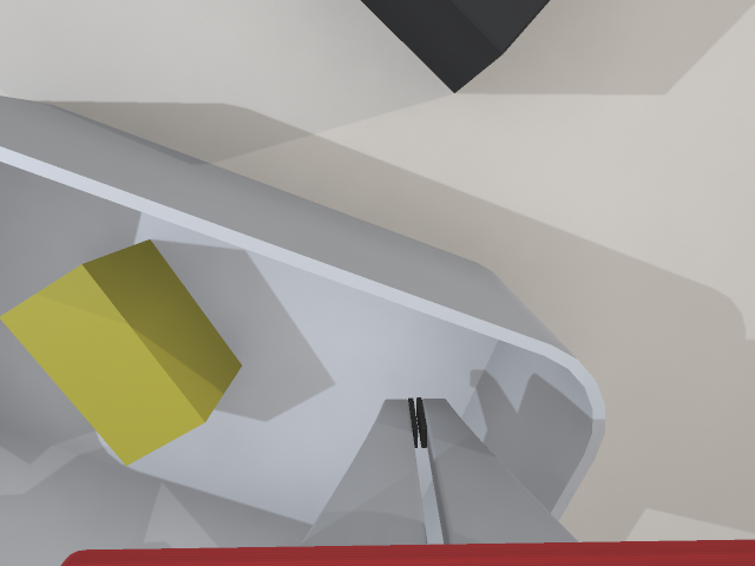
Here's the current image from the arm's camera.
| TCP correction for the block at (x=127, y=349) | Left: 7.6 centimetres, up: 2.0 centimetres |
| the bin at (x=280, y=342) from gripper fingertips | 5.3 centimetres |
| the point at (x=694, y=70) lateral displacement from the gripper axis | Right: 8.4 centimetres |
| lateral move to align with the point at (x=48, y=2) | Left: 10.5 centimetres |
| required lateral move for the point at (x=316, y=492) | Left |
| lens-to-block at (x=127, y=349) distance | 12.0 centimetres |
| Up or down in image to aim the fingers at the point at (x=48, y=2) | Up |
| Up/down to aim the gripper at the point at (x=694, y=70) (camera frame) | Up |
